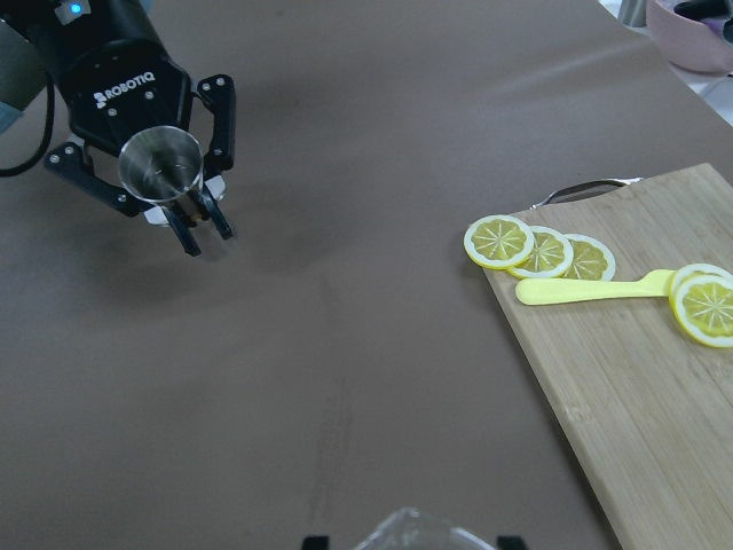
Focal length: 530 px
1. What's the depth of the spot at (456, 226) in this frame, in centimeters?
49.7
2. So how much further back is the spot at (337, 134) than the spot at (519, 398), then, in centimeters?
20.2
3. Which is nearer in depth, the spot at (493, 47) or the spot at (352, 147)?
spot at (352, 147)
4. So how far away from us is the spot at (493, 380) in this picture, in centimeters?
40.2
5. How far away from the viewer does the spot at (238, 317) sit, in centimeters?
45.7
